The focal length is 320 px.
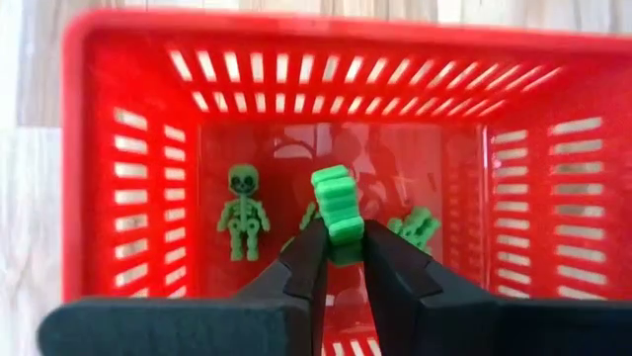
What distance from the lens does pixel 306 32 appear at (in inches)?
3.10

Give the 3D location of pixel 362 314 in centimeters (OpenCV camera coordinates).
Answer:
(1.9, 5.7, 13.5)

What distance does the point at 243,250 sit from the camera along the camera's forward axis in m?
0.13

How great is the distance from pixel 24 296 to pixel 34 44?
0.314ft

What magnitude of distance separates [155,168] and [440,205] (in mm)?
113

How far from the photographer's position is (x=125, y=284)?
8.4 cm

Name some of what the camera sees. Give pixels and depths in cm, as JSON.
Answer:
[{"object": "green trinket", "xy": [336, 206], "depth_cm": 9.0}]

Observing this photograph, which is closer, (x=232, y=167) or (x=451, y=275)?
(x=451, y=275)

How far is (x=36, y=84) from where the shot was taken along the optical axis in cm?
12.1

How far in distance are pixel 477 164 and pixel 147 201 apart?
0.13 metres

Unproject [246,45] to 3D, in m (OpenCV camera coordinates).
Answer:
(-0.019, -0.035, 0.082)

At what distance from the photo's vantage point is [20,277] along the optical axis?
0.12 metres

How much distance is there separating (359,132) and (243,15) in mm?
72

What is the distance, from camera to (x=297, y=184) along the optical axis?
132mm

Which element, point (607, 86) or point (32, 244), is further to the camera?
point (32, 244)

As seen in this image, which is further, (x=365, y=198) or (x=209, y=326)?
(x=365, y=198)

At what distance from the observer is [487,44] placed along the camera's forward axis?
3.31 inches

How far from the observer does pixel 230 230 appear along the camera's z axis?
126mm
